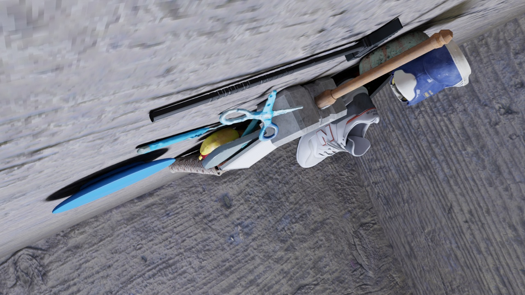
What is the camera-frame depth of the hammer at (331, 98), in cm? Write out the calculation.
Edge pixels: (273, 121), (452, 37)
Physical size across the line of sight: about 32.7 cm
Size in the image = sqrt((452 - 273)^2 + (121 - 37)^2) = 198 px
Focal length: about 380 px
Distance = focal length * physical size / size in the image = 380 * 32.7 / 198 = 62.8 cm
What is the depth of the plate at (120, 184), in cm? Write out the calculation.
Edge pixels: (52, 211), (174, 158)
Physical size across the line of sight: about 24.2 cm
Size in the image = sqrt((174 - 52)^2 + (211 - 158)^2) = 133 px
Distance = focal length * physical size / size in the image = 380 * 24.2 / 133 = 69.1 cm
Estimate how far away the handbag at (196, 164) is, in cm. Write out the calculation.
Edge pixels: (169, 168), (225, 171)
Physical size across the line of sight: about 14.2 cm
Size in the image = sqrt((225 - 169)^2 + (171 - 168)^2) = 56 px
Distance = focal length * physical size / size in the image = 380 * 14.2 / 56 = 96.4 cm
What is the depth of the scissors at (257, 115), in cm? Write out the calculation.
Edge pixels: (219, 119), (302, 107)
Physical size across the line of sight: about 13.5 cm
Size in the image = sqrt((302 - 219)^2 + (119 - 107)^2) = 84 px
Distance = focal length * physical size / size in the image = 380 * 13.5 / 84 = 61.1 cm
